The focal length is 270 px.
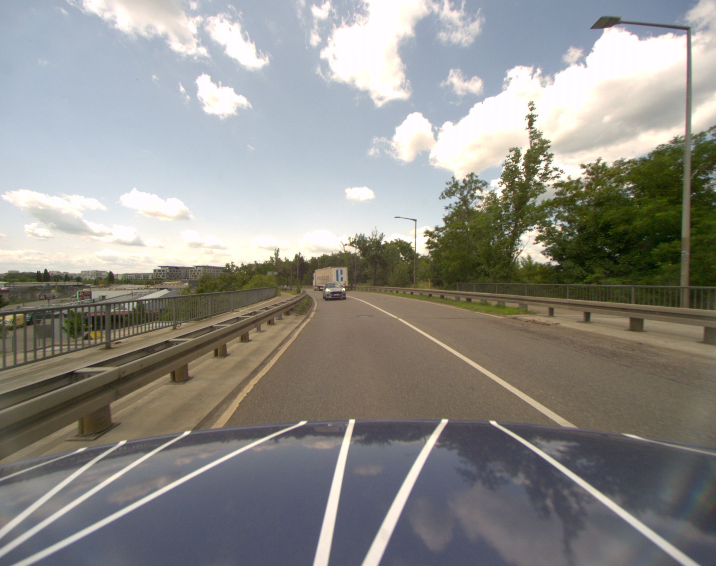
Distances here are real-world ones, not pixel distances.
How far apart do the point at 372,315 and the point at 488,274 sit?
12.2 metres

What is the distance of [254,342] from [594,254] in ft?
56.7

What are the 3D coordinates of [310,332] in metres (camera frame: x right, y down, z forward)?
(-1.63, 1.67, 9.35)

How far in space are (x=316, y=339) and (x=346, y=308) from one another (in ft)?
28.9

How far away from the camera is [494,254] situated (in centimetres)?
1699

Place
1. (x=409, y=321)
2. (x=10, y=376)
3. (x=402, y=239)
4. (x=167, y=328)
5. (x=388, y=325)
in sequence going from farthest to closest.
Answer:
1. (x=402, y=239)
2. (x=409, y=321)
3. (x=388, y=325)
4. (x=167, y=328)
5. (x=10, y=376)

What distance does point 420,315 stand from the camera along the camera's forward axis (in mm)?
12385

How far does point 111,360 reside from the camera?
5.45 m

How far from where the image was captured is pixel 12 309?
6125 centimetres

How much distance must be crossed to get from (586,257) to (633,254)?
1713mm

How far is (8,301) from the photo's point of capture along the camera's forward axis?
6372 cm

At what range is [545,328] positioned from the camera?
827 cm

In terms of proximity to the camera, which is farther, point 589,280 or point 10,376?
point 589,280

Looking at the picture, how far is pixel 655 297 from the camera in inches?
338

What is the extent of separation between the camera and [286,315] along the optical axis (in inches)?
462

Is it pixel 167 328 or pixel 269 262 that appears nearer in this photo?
pixel 167 328

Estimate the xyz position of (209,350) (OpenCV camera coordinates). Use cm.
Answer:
(-233, 105, 422)

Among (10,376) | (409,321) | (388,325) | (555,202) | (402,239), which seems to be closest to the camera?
(10,376)

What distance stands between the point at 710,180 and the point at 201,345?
61.3ft

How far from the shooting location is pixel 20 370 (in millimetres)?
4259

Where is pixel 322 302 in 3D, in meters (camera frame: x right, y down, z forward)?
(-2.86, 1.59, 21.91)

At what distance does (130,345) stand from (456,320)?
33.6ft

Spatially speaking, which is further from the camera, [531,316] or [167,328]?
[531,316]
